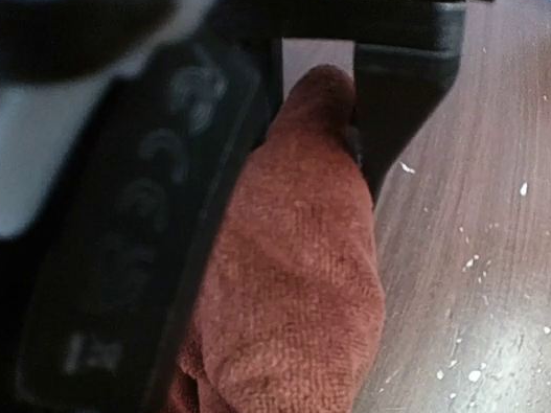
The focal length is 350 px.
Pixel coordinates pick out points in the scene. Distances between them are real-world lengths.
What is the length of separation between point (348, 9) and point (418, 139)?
0.448 feet

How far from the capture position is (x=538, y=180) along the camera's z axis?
6.27 inches

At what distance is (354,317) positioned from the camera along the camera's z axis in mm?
75

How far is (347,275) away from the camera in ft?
0.27

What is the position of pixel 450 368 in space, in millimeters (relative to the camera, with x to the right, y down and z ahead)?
(68, 63, 116)

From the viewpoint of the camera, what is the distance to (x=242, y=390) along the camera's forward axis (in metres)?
0.07

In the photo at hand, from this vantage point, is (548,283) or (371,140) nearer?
(371,140)

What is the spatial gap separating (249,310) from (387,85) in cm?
5.5

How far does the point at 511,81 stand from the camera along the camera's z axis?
205 mm

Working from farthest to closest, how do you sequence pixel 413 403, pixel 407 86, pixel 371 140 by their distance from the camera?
pixel 413 403
pixel 371 140
pixel 407 86

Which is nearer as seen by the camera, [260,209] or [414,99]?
[414,99]

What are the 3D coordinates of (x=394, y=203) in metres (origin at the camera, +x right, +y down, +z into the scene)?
(0.055, -0.002, 0.156)

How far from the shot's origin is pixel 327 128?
0.347 ft

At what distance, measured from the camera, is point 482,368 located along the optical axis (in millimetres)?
114

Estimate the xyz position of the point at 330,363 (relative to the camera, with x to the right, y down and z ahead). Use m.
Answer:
(0.011, 0.032, 0.067)

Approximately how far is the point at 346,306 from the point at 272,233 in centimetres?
2.6

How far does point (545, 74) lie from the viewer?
0.21 meters

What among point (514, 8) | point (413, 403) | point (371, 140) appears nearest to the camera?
point (371, 140)

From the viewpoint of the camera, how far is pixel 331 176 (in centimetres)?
9.5

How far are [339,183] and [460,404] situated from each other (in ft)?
0.33

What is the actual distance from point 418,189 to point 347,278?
3.84 inches

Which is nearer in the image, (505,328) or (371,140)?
(371,140)

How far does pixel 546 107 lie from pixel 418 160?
128 mm
